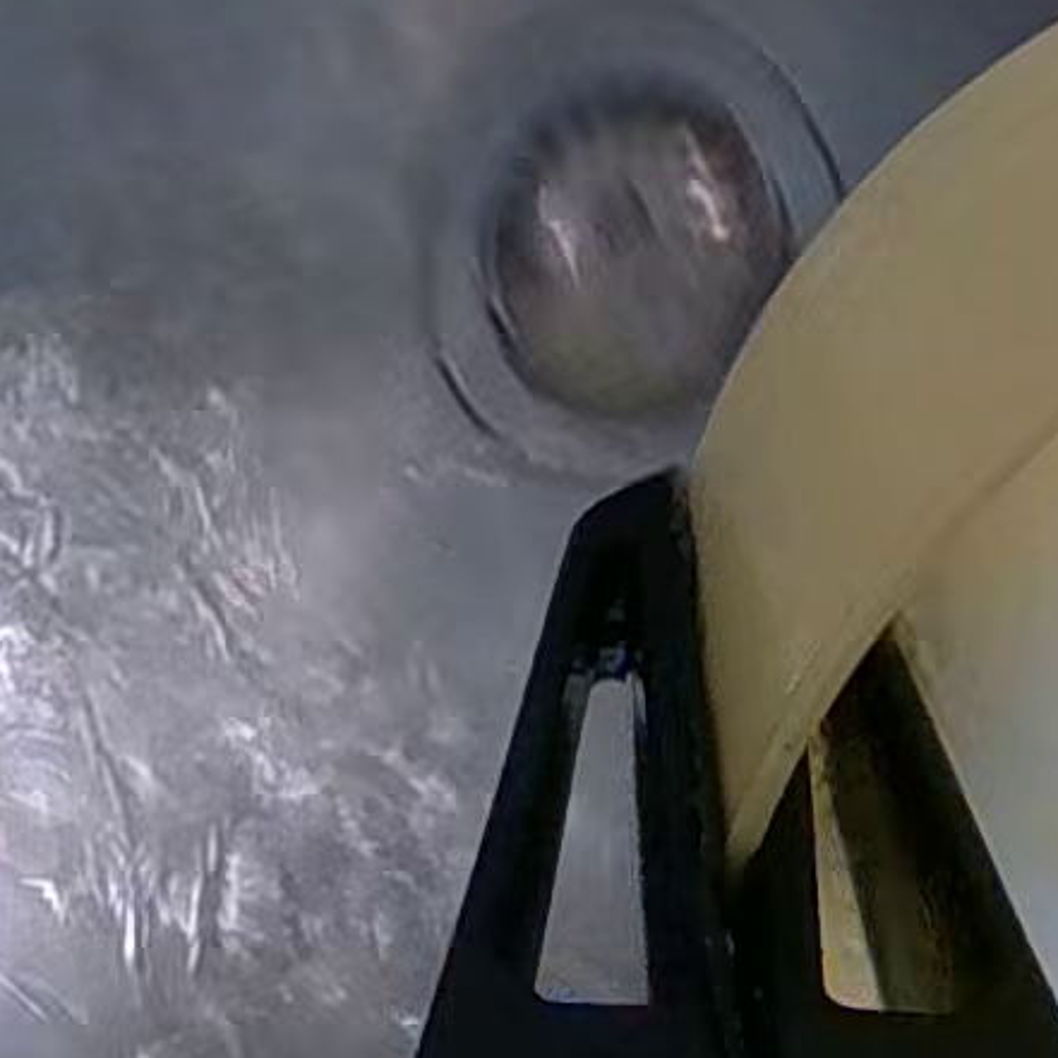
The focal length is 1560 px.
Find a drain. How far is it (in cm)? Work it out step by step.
Position in the image: (634, 202)
Endpoints: (488, 429), (721, 29)
Apparent size = sqrt((721 - 488)^2 + (429 - 29)^2) = 463 px
Physical size ≈ 10.7 cm
Distance from the camera = focal length * physical size / apparent size = 1560 * 10.7 / 463 = 36.1 cm
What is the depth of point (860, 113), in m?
0.377
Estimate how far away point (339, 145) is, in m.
0.327
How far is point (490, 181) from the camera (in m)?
0.342
